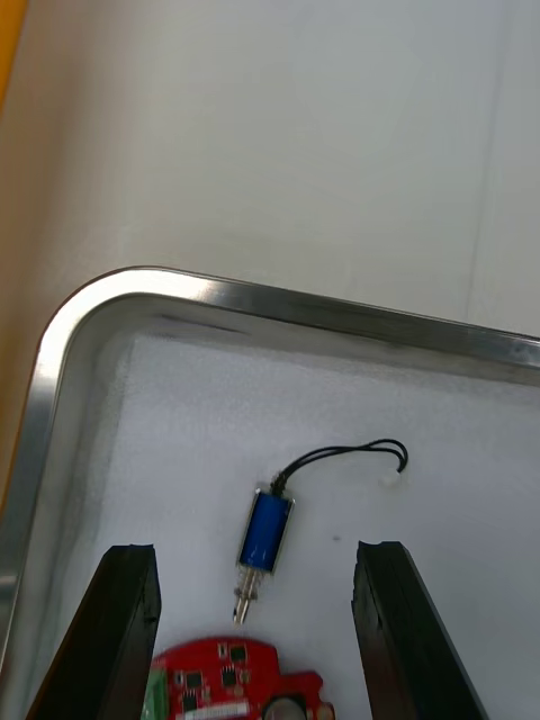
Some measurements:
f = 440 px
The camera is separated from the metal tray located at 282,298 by 15.8 centimetres.
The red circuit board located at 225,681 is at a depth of 16.9 centimetres.
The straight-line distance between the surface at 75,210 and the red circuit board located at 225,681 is 20.2 centimetres.
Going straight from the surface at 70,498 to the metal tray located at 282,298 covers 11.5 centimetres.
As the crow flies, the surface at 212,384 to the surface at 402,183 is 12.3 centimetres.
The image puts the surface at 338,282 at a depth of 19.3 centimetres.
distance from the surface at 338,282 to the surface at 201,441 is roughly 8.9 centimetres
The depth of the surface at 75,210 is 19.2 centimetres.
